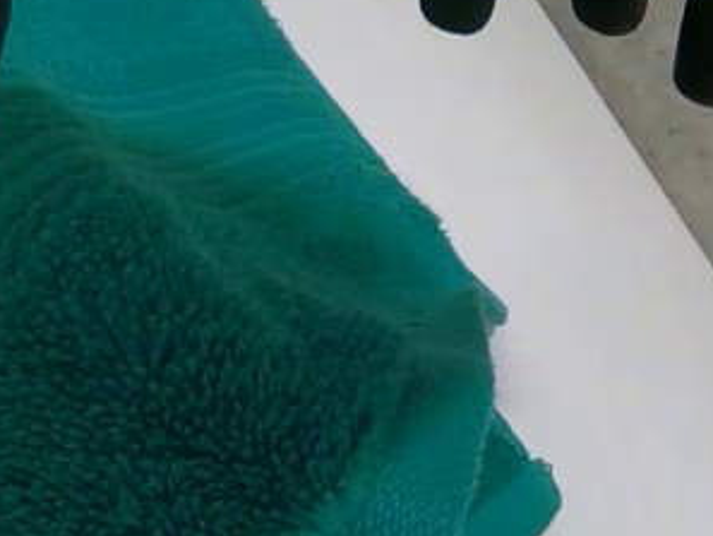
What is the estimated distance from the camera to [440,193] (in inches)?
13.69

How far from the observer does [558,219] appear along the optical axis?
0.425 meters

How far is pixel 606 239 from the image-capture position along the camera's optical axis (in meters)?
0.462

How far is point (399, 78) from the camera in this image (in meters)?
0.383

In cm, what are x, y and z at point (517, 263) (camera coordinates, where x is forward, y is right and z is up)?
(36.4, 6.2, 0.2)

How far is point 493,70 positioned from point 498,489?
0.284 metres

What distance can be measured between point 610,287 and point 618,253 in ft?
0.136

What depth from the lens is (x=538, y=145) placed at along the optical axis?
465 millimetres

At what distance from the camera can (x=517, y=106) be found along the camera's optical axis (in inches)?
18.66

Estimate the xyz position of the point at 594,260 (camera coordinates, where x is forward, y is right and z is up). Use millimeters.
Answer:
(428, 109, 3)

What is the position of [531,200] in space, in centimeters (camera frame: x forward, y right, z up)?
(41.3, 7.7, 2.9)

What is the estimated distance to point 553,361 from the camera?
1.104ft

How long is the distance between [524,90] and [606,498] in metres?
0.260

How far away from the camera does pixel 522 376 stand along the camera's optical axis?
0.312 meters

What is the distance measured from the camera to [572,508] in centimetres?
28.2
